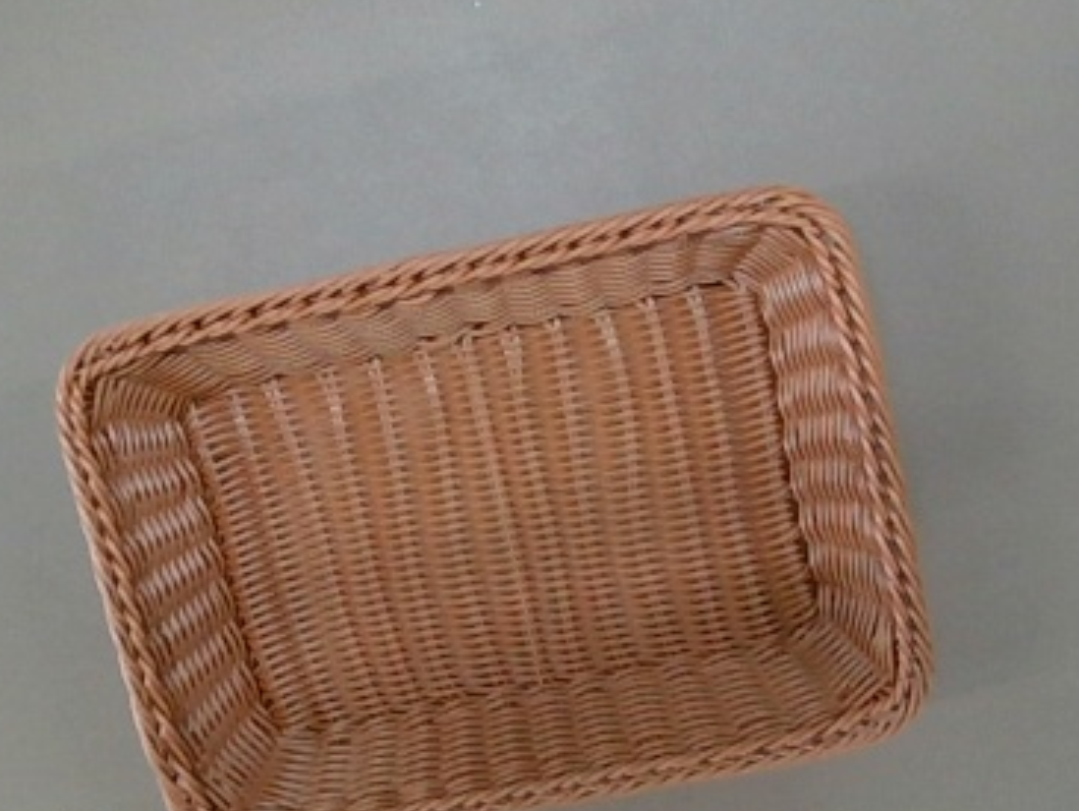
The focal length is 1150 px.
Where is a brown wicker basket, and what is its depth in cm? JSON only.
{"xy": [467, 275], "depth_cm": 47.2}
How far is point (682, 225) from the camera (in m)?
0.47
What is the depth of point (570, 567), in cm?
54.3
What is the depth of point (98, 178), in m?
0.53
